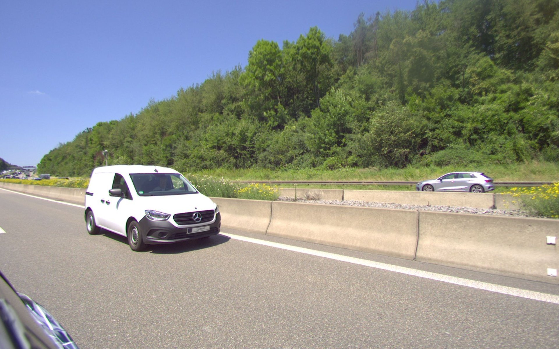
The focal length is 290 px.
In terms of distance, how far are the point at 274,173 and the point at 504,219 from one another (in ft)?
127

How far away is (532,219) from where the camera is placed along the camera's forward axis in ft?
13.5

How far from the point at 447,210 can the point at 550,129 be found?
26.6 m

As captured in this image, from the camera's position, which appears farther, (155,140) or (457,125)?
(155,140)

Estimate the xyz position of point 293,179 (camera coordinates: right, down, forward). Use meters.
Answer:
(2.22, 0.71, 34.90)

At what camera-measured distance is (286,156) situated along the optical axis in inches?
1609

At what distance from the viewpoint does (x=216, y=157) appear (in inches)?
1977

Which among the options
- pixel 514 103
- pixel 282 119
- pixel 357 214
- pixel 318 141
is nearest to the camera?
pixel 357 214

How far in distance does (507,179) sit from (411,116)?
17147mm

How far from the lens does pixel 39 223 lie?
9.64m

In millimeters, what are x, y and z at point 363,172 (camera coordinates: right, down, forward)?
(9054, -59, 29838)

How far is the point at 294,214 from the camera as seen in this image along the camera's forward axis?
6.88m

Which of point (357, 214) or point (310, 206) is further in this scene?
point (310, 206)

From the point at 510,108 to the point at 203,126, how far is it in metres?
54.1

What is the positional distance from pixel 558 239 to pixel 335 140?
111 ft

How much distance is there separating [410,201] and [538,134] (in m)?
26.8

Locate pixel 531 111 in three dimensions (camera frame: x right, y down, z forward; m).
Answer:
(22.30, -5.25, 25.27)

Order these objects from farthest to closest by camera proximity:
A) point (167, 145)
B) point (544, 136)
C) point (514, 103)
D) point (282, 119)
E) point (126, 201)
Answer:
point (167, 145)
point (282, 119)
point (514, 103)
point (544, 136)
point (126, 201)

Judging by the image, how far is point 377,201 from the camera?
7.68 m

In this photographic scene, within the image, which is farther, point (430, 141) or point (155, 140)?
point (155, 140)

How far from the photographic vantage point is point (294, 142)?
4260 cm

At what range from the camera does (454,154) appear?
2750 centimetres

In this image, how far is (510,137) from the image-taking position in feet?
86.8
